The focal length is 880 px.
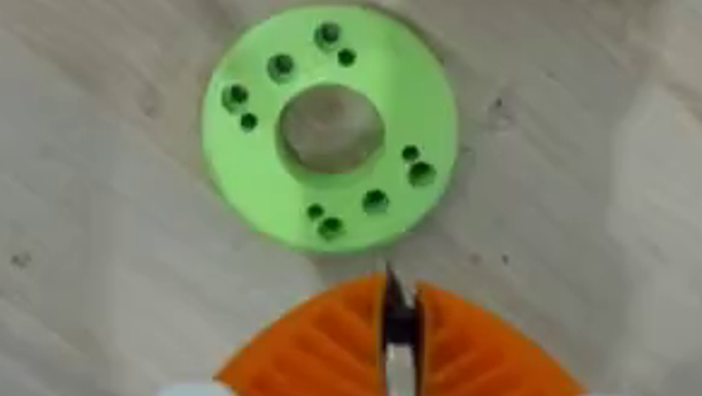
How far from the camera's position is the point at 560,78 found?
1.036 ft

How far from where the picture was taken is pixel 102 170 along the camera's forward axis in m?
0.331

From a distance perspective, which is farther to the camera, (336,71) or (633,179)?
(633,179)

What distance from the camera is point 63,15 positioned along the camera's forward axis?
0.311 meters

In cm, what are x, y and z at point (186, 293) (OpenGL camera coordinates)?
(-6.4, -3.8, -34.8)

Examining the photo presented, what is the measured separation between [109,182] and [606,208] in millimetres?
187

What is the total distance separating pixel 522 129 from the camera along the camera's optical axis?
323 millimetres

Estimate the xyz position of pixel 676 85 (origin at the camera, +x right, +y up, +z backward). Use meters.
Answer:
(0.117, 0.040, -0.316)

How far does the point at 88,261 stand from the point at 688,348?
0.243 metres

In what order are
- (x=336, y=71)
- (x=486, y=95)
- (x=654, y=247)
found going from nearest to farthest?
(x=336, y=71) → (x=486, y=95) → (x=654, y=247)

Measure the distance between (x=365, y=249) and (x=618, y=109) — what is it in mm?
107

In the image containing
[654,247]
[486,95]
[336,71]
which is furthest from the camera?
[654,247]

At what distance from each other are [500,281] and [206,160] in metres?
0.122

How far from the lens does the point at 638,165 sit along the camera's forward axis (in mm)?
327

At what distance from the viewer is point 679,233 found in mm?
337

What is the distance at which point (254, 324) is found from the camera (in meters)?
0.353

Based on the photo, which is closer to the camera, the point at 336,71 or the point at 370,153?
the point at 336,71

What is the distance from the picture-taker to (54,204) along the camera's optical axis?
33.6cm

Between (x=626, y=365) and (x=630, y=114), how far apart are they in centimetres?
10.7

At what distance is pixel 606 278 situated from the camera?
344 millimetres

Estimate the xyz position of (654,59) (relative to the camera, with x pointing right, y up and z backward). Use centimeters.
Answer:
(10.8, 4.9, -31.3)

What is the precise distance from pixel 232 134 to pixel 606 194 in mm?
141
